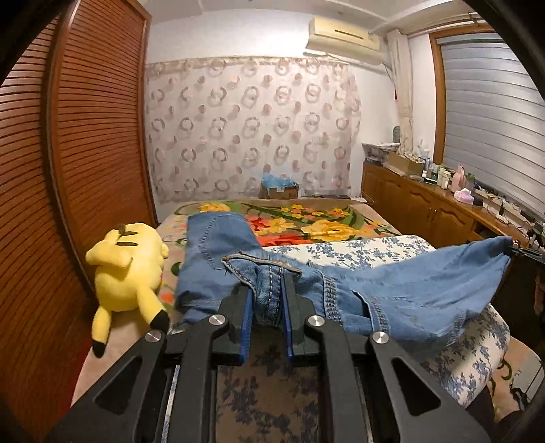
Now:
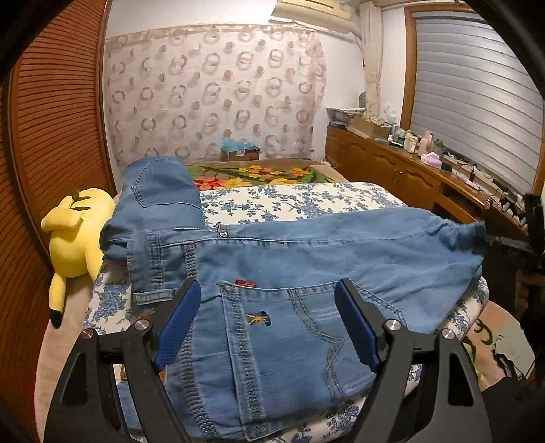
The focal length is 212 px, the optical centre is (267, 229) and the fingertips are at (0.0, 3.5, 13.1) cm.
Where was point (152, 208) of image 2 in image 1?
[223, 270]
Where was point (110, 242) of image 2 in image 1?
[188, 306]
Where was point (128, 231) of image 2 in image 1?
[206, 297]
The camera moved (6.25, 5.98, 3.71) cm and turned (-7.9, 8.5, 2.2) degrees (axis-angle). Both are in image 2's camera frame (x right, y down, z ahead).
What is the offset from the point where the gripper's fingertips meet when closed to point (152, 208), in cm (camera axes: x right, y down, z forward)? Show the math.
Same point in image 1: (223, 270)
Lens distortion: too large to triangulate
Estimated depth: about 29.5 cm
Right of the camera: about -17.9 cm
Down from the camera: about -3.3 cm
From the fingertips = (right, down, depth) - fingertips = (-17.9, -3.3, 29.5) - (0.0, 3.5, 13.1) = (-17.9, -6.8, 16.4) cm
Between the fingers? no
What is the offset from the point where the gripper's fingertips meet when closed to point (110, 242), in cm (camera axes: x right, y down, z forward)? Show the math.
Same point in image 1: (188, 306)
Lens distortion: too large to triangulate
Estimated depth: about 22.8 cm
Right of the camera: about -21.1 cm
Down from the camera: about 1.7 cm
From the fingertips = (right, down, depth) - fingertips = (-21.1, 1.7, 22.8) - (0.0, 3.5, 13.1) = (-21.1, -1.8, 9.7) cm
Between the fingers? no
